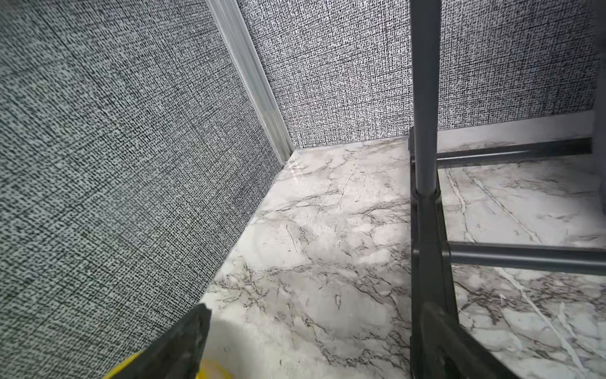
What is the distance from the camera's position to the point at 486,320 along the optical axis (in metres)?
0.189

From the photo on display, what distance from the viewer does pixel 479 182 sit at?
0.959 feet

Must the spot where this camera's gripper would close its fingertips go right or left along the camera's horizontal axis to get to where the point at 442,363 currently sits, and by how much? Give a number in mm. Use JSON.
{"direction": "right", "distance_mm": 41}

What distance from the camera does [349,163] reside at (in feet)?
1.377

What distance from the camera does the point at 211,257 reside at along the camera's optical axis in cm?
39.7

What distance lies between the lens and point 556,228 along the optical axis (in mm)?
223

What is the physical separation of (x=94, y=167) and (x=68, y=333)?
0.606 feet

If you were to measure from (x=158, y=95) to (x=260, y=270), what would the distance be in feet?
0.985

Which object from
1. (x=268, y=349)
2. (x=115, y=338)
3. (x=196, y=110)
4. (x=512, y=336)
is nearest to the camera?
(x=512, y=336)

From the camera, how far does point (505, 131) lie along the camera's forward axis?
0.347 m

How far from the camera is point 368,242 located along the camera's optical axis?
28.1 centimetres

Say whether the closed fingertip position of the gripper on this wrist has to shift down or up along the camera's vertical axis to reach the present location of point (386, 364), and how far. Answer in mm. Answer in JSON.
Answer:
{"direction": "down", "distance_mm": 94}

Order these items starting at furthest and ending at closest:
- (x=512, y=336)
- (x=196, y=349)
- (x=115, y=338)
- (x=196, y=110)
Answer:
(x=196, y=110)
(x=115, y=338)
(x=512, y=336)
(x=196, y=349)

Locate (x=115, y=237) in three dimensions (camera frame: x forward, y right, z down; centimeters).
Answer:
(28.5, -26.2, 5.6)

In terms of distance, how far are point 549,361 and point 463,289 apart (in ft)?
0.216

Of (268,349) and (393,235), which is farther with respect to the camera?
(393,235)

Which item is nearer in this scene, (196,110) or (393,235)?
(393,235)

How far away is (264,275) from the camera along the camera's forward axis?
29.8 centimetres

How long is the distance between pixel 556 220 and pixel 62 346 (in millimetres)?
566

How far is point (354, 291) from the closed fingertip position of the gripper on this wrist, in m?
0.166

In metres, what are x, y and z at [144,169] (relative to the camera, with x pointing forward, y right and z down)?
(0.314, -0.247, -0.033)

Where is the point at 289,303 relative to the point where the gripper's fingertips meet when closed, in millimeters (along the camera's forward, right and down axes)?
(162, -25, 75)

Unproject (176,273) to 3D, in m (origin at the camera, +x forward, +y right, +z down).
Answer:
(0.346, -0.218, 0.123)

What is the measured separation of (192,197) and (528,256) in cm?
45.3

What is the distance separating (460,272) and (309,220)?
202mm

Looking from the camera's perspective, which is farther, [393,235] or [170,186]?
[170,186]

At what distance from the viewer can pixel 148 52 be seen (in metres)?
0.320
